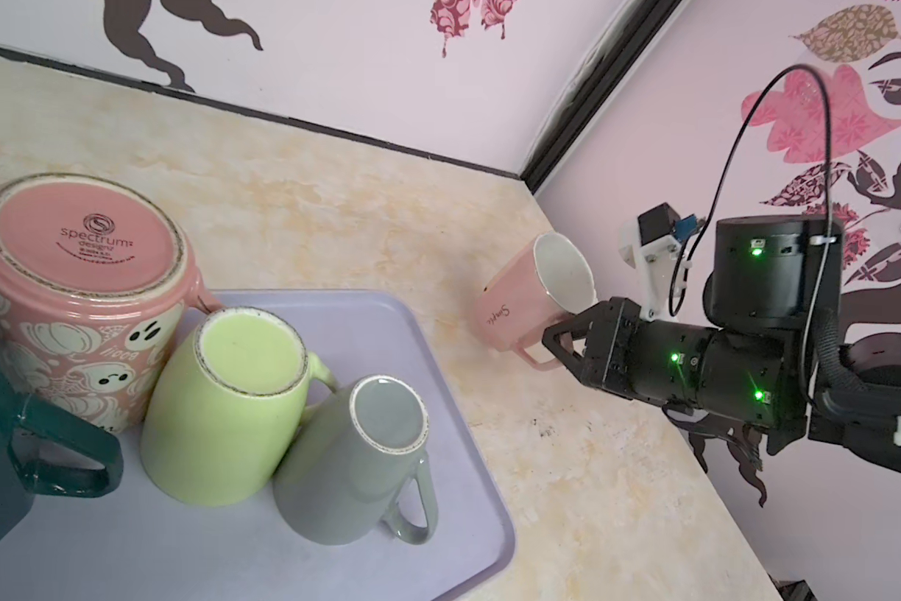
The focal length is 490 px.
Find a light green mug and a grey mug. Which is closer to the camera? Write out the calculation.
Light green mug: pixel (229, 394), depth: about 24.6 cm
Grey mug: pixel (357, 452), depth: about 28.1 cm
Compare the depths: 24.6 < 28.1
Closer to the camera: light green mug
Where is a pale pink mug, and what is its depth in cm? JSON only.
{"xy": [538, 274], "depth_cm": 46.1}
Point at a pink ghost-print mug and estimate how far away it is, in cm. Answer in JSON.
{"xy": [87, 280], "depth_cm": 21.9}
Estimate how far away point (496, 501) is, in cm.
43.7
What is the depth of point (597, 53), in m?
0.78
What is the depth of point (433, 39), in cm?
62.4
